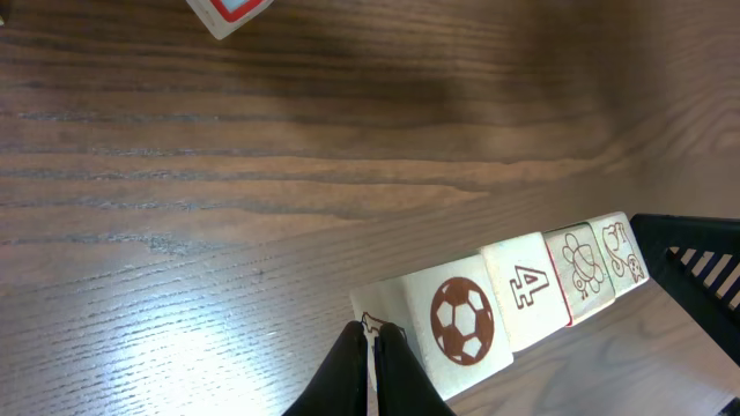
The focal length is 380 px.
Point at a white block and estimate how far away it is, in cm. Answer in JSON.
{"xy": [527, 290], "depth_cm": 9.9}
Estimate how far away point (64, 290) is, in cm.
15.5
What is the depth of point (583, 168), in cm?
31.5
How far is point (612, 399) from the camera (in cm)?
41.9
